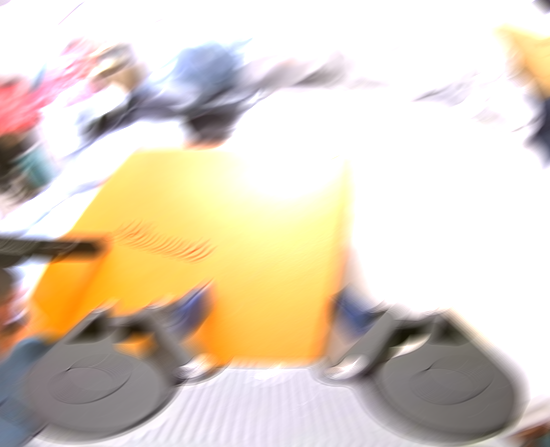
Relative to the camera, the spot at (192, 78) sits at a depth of 0.753 m.
